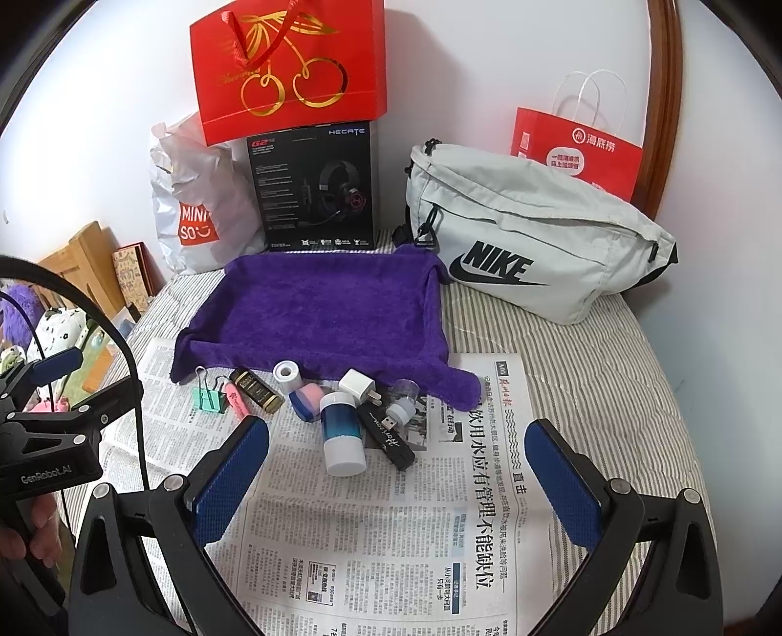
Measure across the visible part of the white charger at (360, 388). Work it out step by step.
True size ≈ 4.7 cm
Edge pixels: (344, 375), (379, 404)
Size in pixels = √((379 - 344)² + (404 - 375)²) = 45 px
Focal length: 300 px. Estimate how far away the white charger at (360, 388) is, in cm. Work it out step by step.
Depth = focal length · true size / size in pixels = 300 · 4.7 / 45 = 31.3 cm
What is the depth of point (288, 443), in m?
0.27
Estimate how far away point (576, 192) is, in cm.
32.9
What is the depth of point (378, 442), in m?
0.27
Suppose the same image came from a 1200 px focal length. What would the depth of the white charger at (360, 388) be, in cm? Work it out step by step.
Depth = focal length · true size / size in pixels = 1200 · 4.7 / 45 = 125.3 cm
